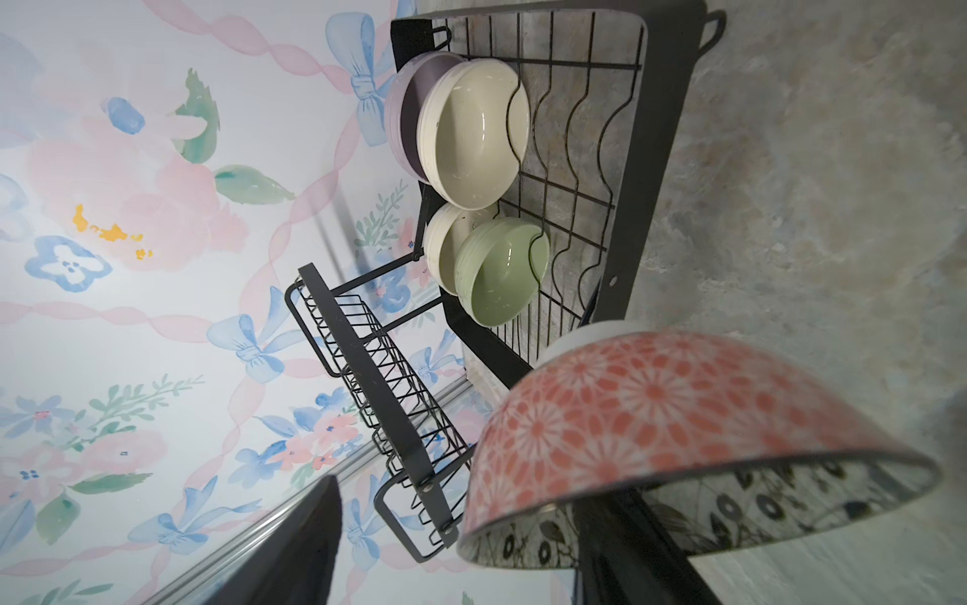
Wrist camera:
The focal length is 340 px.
I need to center on the bowl near (681, 409). Shift left or right?
Answer: right
